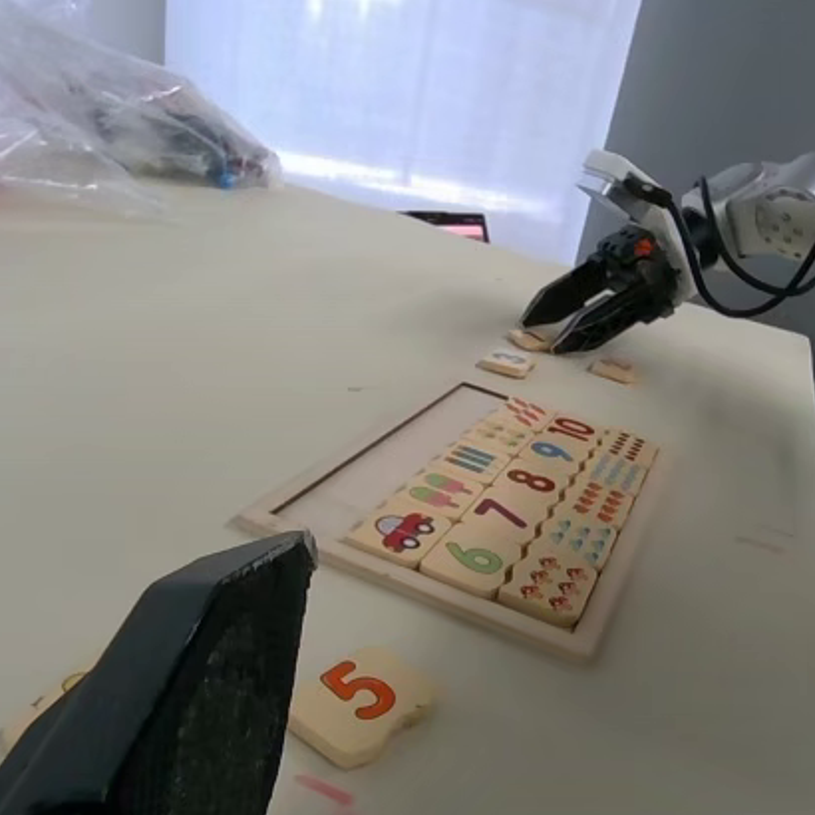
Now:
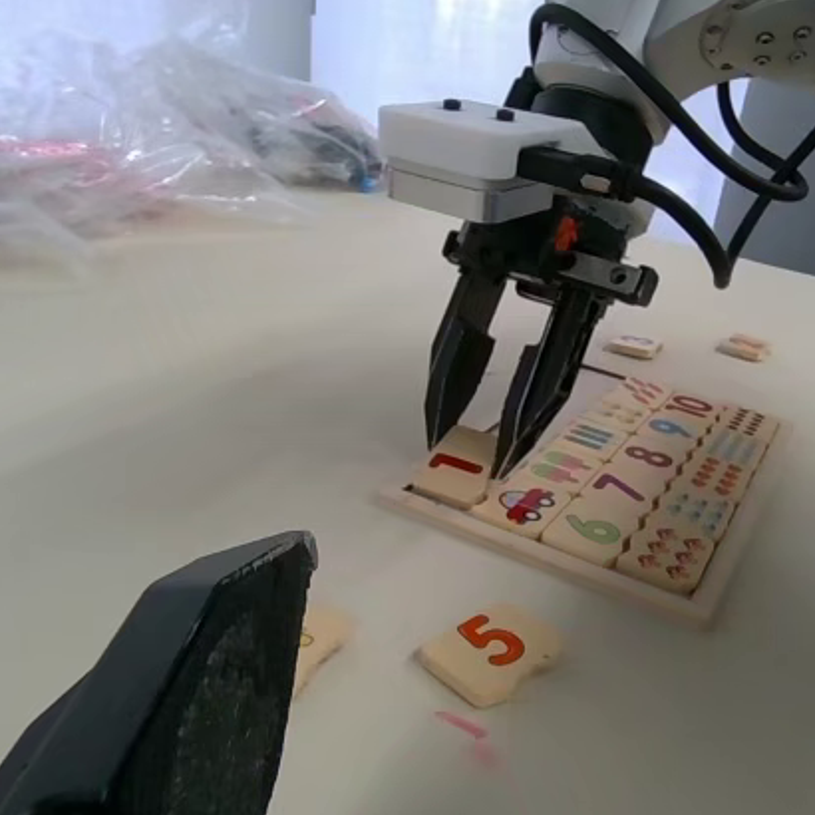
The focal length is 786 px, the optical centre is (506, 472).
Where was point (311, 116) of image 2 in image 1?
[164, 102]
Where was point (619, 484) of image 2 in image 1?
[501, 509]
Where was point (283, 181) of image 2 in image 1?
[130, 170]
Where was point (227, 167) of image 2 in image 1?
[65, 150]
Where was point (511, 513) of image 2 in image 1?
[388, 540]
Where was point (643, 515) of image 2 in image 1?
[525, 543]
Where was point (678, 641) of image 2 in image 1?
[563, 680]
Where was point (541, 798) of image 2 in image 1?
out of view
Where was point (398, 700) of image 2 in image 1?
hidden
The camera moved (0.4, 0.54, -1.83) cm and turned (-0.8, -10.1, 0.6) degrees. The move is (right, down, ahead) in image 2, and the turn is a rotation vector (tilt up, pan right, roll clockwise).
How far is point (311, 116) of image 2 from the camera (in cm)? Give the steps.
In image 1: (164, 102)
Lens distortion: small
Without the rotation = (164, 102) rotated by (0.8, 10.1, -0.6) degrees = (313, 113)
Parallax in y = 113 - 116 = -3 px, too small to triangulate
Depth by eye ≈ 82.6 cm
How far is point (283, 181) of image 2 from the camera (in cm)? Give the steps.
In image 1: (130, 170)
Lens distortion: small
Without the rotation = (130, 170) rotated by (0.8, 10.1, -0.6) degrees = (284, 180)
Parallax in x = 284 - 283 = 1 px, too small to triangulate
Depth by eye ≈ 79.7 cm
